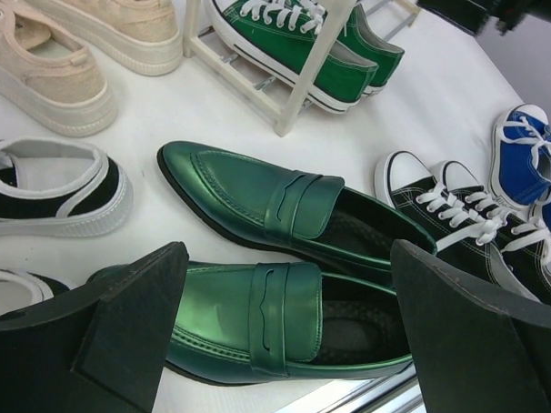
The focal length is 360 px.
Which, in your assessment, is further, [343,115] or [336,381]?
[343,115]

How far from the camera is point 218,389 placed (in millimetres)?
323

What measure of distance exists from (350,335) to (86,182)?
27.2 cm

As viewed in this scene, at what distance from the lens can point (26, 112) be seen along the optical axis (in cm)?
37.8

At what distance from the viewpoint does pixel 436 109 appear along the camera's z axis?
1.978ft

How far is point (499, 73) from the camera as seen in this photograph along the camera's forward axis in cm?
72.6

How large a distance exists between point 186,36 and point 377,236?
0.348m

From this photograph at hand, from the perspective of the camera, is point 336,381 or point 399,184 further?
point 399,184

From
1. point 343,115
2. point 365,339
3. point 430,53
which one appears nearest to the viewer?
point 365,339

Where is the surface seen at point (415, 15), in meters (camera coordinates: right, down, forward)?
(0.279, -0.382, 0.693)

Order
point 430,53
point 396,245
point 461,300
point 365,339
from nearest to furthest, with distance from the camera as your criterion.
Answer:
point 461,300, point 396,245, point 365,339, point 430,53

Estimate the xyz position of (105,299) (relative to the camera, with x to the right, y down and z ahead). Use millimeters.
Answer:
(-41, 23, 87)

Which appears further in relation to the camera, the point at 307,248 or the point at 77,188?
the point at 307,248

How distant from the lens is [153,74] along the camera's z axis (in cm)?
45.2

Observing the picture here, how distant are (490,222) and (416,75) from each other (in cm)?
35.3

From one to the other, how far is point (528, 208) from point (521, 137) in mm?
119

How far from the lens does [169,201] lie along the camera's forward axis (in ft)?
1.277

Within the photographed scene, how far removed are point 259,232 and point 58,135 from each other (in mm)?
243

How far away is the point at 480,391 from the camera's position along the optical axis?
0.078m

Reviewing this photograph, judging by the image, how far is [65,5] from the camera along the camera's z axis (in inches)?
16.15

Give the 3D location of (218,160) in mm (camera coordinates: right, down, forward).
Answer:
(-58, -47, 365)

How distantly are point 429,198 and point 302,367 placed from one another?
0.260m

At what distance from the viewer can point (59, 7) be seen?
41.3 cm
